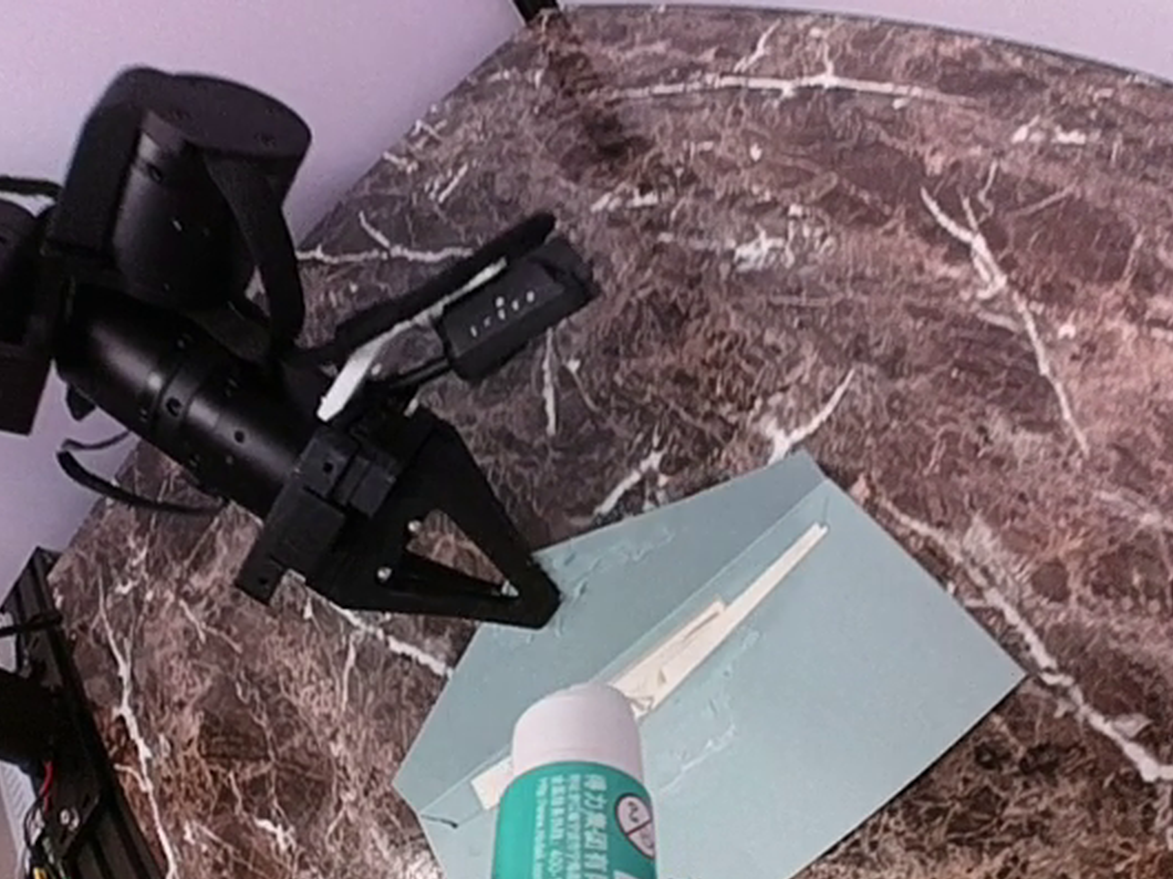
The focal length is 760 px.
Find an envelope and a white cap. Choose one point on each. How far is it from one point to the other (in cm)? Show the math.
Envelope: pixel (797, 669), depth ~ 26.2 cm
White cap: pixel (585, 720), depth ~ 10.7 cm
Offset across the image ~ 8.3 cm
Depth offset = 26.2 - 10.7 = 15.5 cm
Straight-line distance = sqrt(offset across the image**2 + depth offset**2) = sqrt(8.3**2 + 15.5**2) = 17.6 cm
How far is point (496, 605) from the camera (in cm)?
26.8
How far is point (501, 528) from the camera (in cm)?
25.6
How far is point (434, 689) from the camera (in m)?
0.329
